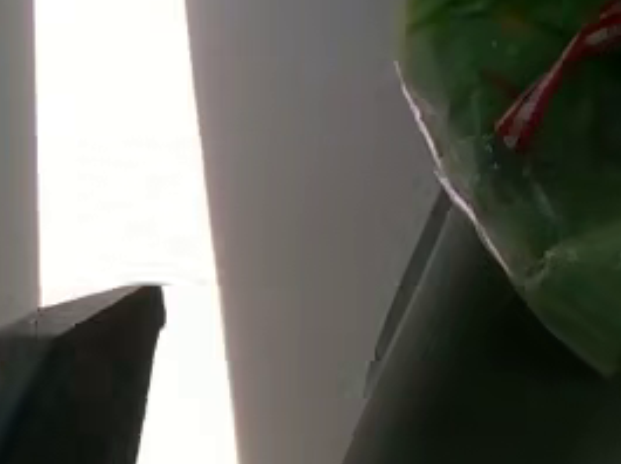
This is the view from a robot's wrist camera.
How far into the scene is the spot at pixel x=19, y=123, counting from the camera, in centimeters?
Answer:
Approx. 48.7 centimeters
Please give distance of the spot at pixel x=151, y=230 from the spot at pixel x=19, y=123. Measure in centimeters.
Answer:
Approx. 13.6 centimeters
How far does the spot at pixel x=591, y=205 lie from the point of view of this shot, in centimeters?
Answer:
Approx. 8.6 centimeters
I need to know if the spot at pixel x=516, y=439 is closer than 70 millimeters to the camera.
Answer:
No
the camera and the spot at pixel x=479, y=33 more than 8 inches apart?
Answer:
No
